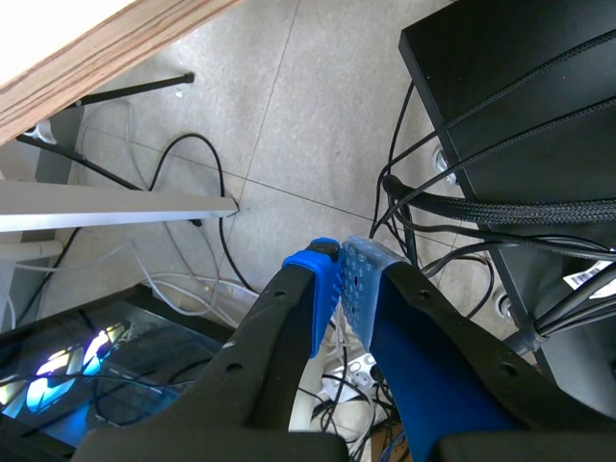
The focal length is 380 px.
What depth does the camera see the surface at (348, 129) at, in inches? 29.7 in.
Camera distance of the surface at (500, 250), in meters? 0.284 m.
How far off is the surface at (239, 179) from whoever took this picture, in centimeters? 80.0 cm.
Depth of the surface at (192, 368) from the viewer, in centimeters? 71.2 cm.
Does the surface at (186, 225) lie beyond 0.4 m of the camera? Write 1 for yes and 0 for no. 1
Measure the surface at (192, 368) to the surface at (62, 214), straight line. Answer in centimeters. 47.4 cm.
